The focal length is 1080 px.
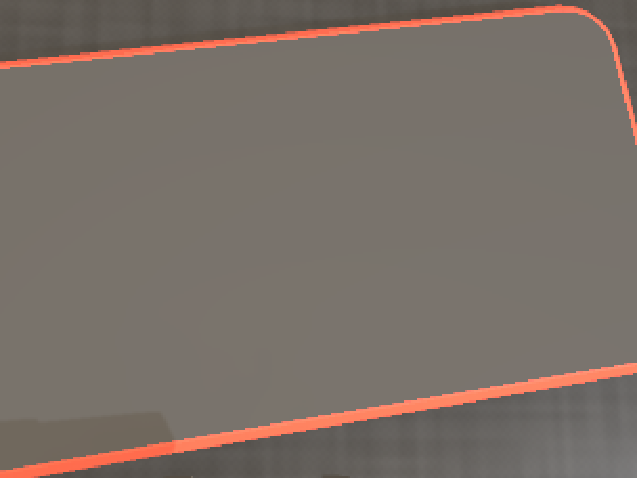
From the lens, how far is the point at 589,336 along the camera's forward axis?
0.213 m

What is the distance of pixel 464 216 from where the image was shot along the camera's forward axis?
0.698 feet

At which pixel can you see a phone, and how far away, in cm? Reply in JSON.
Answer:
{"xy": [231, 242], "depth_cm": 20.2}

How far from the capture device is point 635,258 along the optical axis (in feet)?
0.715

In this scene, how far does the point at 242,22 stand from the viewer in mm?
221

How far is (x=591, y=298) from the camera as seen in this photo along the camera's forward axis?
8.44 inches

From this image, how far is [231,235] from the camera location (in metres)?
0.203

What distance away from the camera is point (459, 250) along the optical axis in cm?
21.1
